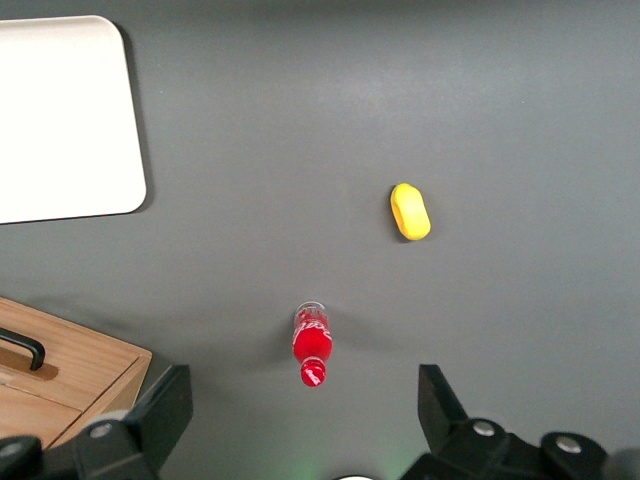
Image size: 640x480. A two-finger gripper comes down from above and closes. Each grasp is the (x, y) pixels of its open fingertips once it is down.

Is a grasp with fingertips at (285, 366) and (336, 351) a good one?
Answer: Yes

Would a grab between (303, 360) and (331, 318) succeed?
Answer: No

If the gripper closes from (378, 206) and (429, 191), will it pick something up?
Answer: Yes

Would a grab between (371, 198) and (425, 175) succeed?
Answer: No

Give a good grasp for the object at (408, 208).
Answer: [[388, 217], [426, 204]]

